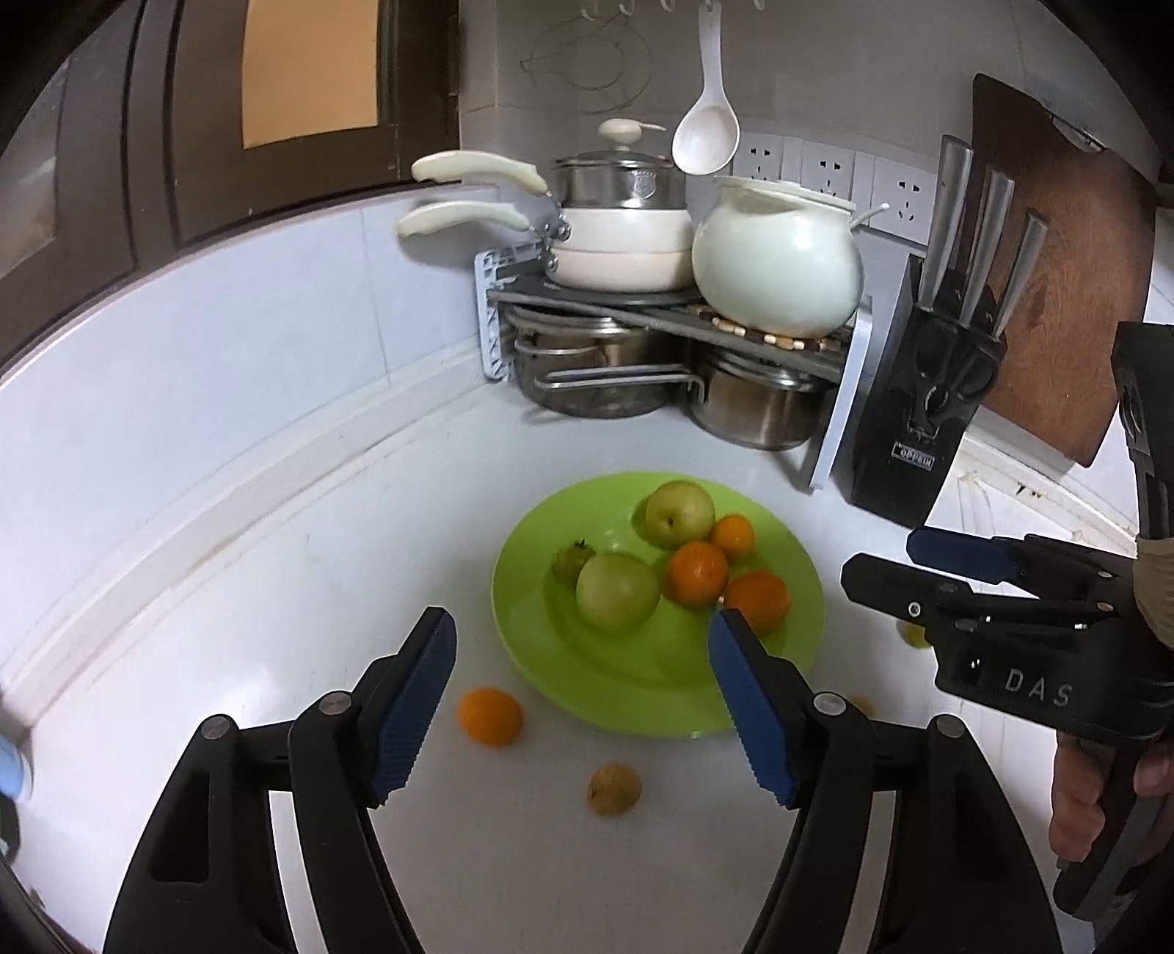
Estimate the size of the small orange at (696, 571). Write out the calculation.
Actual size ≈ 4.1 cm
Opposite edges: (696, 541), (696, 607)
Size in pixels = 607 - 541 = 66 px
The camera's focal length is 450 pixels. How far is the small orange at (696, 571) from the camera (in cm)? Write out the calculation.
Distance = focal length * actual size / size in pixels = 450 * 4.1 / 66 = 28.0 cm
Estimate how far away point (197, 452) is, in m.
0.286
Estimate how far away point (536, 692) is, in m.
0.244
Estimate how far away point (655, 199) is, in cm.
36.5
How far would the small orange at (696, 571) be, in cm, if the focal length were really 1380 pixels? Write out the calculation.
Distance = focal length * actual size / size in pixels = 1380 * 4.1 / 66 = 85.7 cm
